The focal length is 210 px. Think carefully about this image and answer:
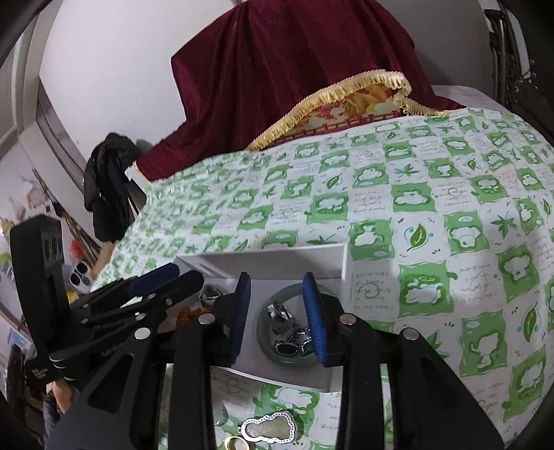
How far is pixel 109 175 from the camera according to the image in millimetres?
778

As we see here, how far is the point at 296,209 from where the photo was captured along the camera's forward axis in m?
0.248

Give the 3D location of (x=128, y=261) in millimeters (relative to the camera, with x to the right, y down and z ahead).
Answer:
(-316, 74, 376)

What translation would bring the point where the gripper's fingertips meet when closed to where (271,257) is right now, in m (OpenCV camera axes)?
(-0.004, -0.012, 0.038)

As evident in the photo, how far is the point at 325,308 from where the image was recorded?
0.088 m

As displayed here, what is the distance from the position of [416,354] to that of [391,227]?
141mm

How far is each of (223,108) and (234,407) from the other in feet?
1.477

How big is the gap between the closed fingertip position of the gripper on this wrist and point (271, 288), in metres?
0.065

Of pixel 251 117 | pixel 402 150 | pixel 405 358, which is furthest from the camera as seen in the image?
pixel 251 117

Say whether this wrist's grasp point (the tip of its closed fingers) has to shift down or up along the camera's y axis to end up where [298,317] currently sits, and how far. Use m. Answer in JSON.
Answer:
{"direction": "down", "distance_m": 0.036}

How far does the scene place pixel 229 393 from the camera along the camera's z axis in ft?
0.432

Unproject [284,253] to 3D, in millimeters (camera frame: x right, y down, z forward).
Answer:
(7, 20, 158)

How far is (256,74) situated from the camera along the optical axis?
1.020 ft

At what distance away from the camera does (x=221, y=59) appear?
0.960 feet

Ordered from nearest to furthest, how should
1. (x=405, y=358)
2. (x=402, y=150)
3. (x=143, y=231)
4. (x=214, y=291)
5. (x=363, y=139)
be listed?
(x=405, y=358), (x=214, y=291), (x=402, y=150), (x=363, y=139), (x=143, y=231)

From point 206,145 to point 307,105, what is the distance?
0.228 metres

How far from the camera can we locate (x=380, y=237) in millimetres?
173

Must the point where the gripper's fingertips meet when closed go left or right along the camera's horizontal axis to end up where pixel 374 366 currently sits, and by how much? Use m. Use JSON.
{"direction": "right", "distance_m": 0.029}

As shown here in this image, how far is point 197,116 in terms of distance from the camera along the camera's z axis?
0.373m

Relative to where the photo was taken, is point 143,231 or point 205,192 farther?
point 143,231

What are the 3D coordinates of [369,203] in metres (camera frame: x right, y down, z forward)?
(0.096, -0.024, 0.202)

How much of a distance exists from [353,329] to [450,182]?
0.203m

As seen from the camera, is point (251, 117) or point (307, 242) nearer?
point (307, 242)

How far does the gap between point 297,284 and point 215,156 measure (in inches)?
14.91

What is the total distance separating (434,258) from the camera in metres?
0.133

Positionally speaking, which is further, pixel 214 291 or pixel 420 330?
pixel 214 291

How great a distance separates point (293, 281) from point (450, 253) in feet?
0.459
